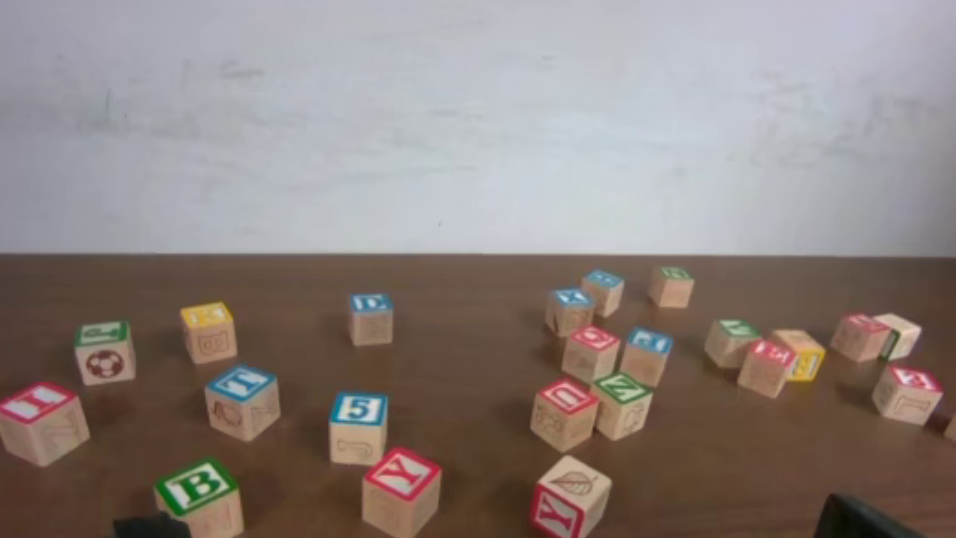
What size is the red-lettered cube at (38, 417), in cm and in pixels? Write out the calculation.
Real size ~ 4.0 cm
Opposite edges: (25, 390), (57, 455)
Size in the image = sqrt((57 - 25)**2 + (455 - 390)**2) = 72 px
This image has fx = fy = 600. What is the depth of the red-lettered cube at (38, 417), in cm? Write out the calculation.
Depth = focal length * real size / size in the image = 600 * 4.0 / 72 = 33.3 cm
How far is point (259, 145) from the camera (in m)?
0.543
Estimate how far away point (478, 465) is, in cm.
36.2
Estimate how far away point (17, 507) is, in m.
0.299
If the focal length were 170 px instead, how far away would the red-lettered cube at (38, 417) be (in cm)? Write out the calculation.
Depth = focal length * real size / size in the image = 170 * 4.0 / 72 = 9.4 cm
